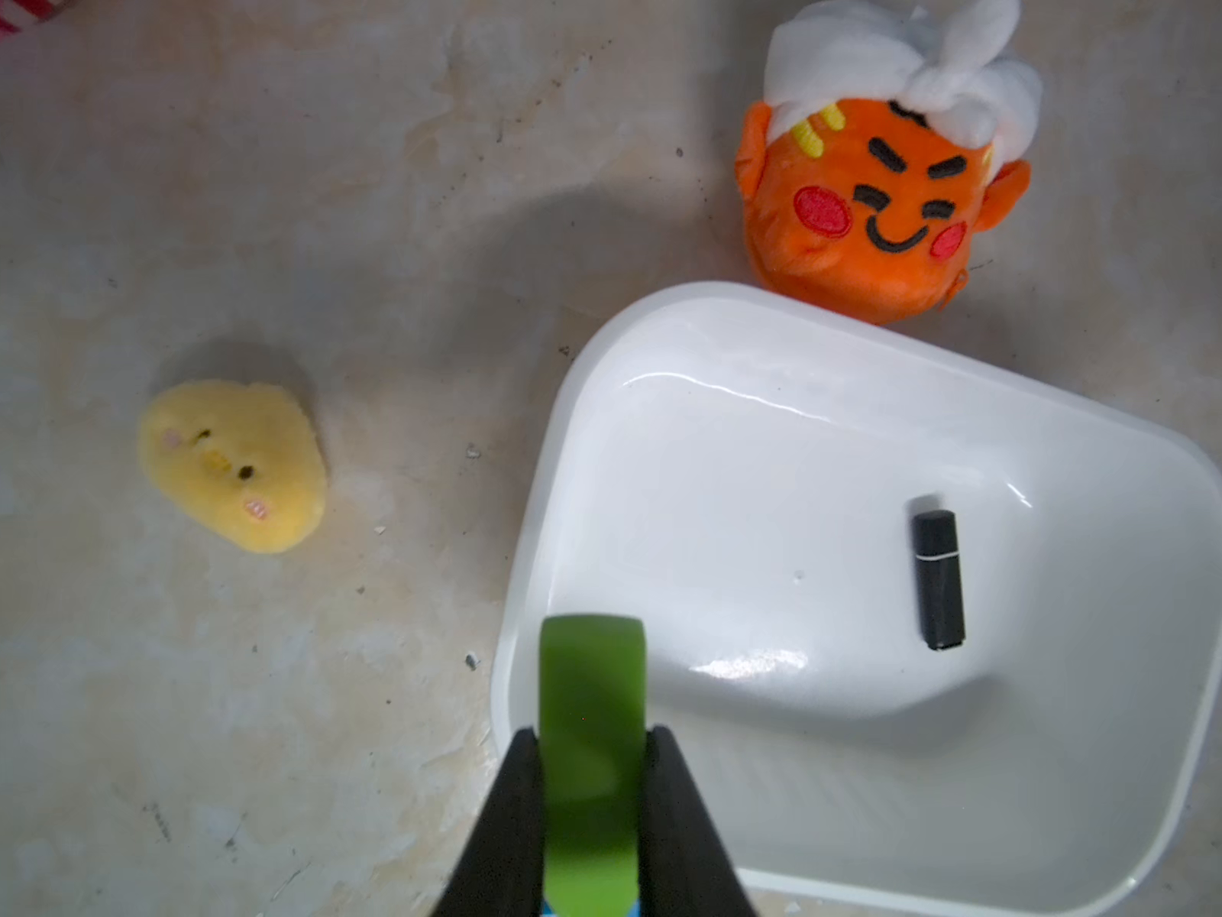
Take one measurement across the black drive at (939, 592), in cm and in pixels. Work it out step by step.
True size ~ 5.7 cm
Opposite edges: (932, 510), (944, 649)
Size in pixels = sqrt((944 - 932)**2 + (649 - 510)**2) = 140 px
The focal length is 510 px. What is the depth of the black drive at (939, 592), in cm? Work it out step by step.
Depth = focal length * true size / size in pixels = 510 * 5.7 / 140 = 20.8 cm
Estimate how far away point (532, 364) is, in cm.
20.6
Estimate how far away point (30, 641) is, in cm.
18.8
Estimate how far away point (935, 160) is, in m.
0.160
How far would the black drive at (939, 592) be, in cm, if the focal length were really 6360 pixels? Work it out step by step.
Depth = focal length * true size / size in pixels = 6360 * 5.7 / 140 = 258.9 cm
